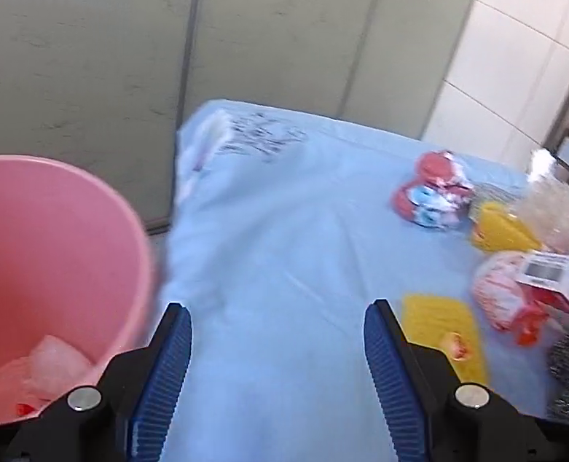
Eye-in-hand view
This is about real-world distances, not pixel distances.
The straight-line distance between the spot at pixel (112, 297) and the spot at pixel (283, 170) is 16.7 cm.
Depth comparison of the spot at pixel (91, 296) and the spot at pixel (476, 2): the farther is the spot at pixel (476, 2).
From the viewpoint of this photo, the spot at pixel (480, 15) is 99.6 cm away.
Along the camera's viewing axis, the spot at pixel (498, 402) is 7.5 cm out.
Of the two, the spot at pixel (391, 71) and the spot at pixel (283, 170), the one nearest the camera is the spot at pixel (283, 170).
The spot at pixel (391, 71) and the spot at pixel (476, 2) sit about 33.1 cm from each other.
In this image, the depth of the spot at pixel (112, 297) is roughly 32.0 cm.
